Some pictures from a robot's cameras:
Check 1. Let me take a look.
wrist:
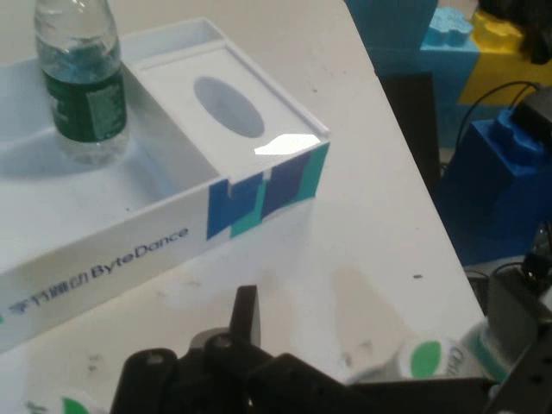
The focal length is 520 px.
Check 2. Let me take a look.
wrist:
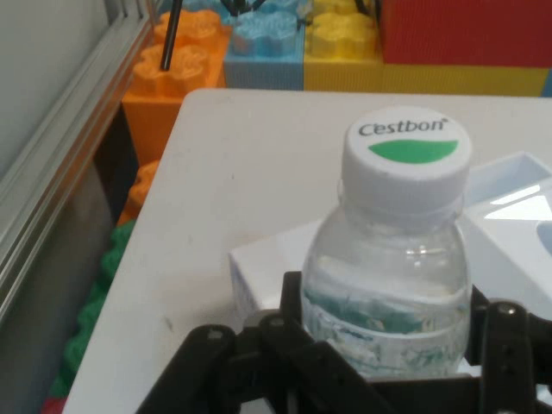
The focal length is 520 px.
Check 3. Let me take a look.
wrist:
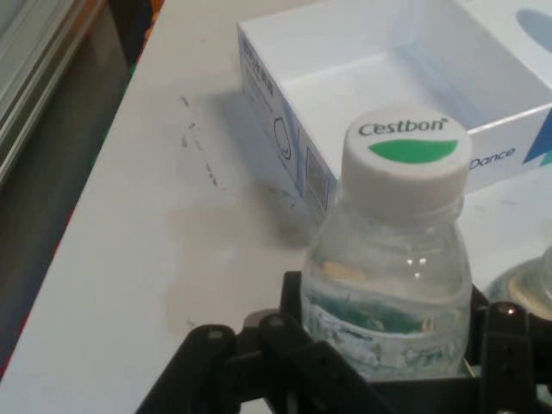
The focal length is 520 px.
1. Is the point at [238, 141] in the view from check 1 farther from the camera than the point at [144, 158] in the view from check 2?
No.
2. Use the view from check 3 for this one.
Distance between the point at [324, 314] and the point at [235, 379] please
4.0 centimetres.
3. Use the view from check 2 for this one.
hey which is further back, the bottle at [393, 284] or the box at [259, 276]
The box.
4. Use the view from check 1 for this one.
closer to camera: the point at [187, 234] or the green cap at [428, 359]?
The green cap at [428, 359].
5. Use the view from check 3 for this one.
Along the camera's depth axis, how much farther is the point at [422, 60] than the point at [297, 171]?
11.2 centimetres.
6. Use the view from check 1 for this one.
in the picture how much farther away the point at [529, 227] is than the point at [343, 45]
44.7 centimetres.
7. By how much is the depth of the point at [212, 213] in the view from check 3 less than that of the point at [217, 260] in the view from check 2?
7.1 centimetres.
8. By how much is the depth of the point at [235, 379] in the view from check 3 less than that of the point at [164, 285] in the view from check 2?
35.5 centimetres.
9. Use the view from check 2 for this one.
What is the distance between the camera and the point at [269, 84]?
99.8 centimetres.
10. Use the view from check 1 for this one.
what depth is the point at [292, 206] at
47.7 centimetres.
